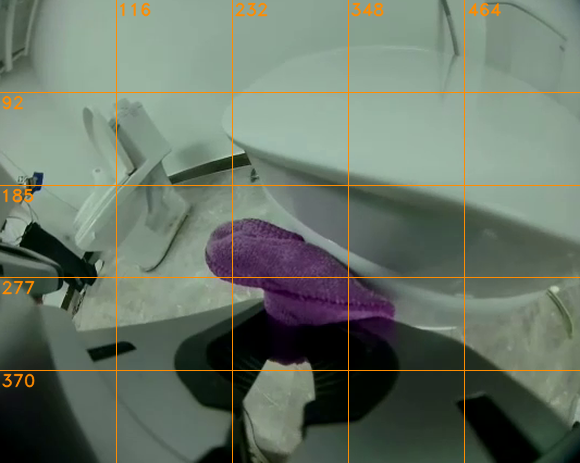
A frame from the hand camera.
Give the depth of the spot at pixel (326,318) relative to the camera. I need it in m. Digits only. 0.078
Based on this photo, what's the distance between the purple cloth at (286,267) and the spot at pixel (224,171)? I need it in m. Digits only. 1.302
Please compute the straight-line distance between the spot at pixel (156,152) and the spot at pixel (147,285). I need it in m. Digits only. 0.732
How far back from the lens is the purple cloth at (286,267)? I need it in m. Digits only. 0.088
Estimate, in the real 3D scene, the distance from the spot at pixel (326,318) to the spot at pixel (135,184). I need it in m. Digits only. 0.970
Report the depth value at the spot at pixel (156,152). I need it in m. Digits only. 0.683
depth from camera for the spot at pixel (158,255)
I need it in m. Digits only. 0.792
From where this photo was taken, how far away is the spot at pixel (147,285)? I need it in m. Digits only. 0.723
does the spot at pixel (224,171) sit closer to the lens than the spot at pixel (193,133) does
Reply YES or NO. NO
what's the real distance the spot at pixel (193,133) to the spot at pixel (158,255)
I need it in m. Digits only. 0.861
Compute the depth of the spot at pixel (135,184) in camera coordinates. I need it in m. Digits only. 0.602
